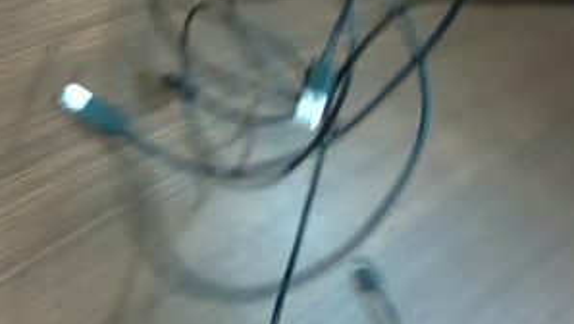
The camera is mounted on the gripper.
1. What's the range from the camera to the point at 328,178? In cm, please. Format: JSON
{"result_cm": 44.9}
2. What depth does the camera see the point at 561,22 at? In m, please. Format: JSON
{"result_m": 0.723}
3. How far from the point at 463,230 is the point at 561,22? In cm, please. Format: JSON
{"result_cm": 32.8}
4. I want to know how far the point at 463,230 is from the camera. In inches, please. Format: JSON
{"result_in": 20.2}
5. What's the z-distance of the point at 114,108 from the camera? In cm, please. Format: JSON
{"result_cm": 36.8}
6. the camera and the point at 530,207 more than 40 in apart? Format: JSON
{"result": false}
